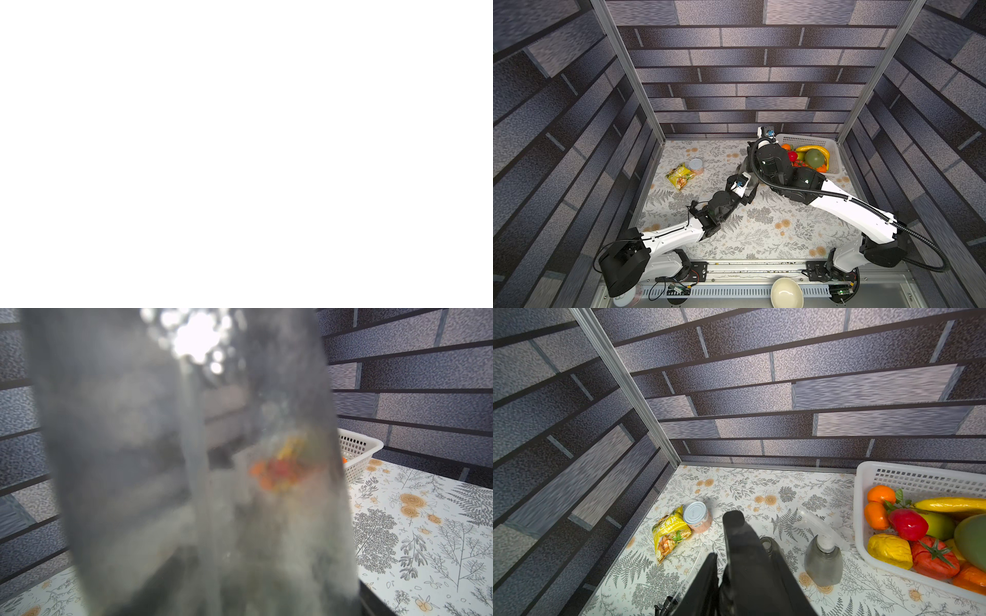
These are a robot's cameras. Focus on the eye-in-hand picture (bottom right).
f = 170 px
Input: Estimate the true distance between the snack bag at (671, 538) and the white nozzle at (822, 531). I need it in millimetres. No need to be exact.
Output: 428
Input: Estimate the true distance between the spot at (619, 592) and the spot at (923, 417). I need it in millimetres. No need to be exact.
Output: 948
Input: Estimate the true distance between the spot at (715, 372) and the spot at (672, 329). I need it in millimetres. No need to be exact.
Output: 151
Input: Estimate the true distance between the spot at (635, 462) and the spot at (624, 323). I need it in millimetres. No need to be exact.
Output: 419
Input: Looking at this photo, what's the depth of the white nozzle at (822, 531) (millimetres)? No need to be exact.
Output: 294
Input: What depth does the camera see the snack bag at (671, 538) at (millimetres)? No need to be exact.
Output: 520
